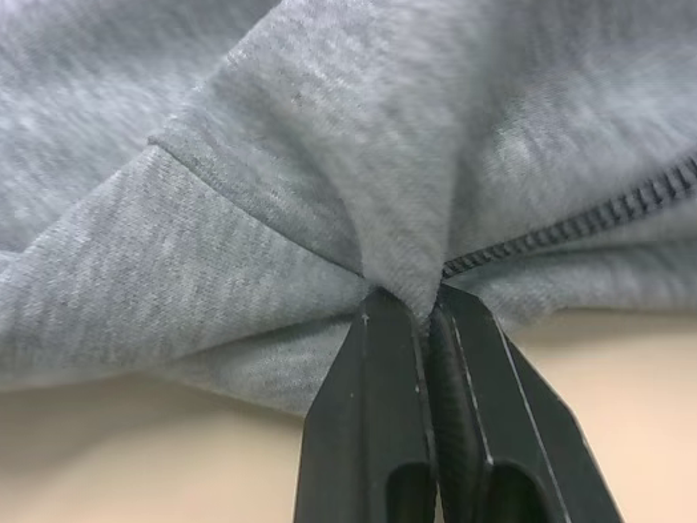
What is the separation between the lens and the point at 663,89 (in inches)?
3.25

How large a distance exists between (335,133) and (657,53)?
53 mm

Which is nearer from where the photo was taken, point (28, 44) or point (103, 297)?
point (103, 297)

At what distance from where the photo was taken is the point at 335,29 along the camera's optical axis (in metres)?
0.08

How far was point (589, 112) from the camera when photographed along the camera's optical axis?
83 mm

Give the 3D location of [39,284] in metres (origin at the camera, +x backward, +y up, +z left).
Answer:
(-0.082, -0.004, 0.048)

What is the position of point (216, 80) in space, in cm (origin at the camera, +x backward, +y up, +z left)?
(-9.2, 3.2, 2.3)

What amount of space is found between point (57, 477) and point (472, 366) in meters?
0.09

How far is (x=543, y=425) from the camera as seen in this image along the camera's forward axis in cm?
6.1

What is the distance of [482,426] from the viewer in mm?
60

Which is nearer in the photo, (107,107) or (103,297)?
(103,297)

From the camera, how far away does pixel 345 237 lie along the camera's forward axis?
88 mm

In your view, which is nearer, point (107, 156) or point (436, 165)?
point (436, 165)

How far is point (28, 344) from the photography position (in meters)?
0.08

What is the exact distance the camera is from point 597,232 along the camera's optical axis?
0.09 metres

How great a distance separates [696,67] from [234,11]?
0.287 ft

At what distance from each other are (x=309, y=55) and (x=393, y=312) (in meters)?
0.04

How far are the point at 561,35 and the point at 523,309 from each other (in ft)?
0.14

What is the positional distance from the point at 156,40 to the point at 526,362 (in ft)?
0.33

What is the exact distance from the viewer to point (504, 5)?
2.97 inches

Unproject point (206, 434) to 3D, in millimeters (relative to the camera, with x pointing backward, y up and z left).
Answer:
(-100, -33, 27)
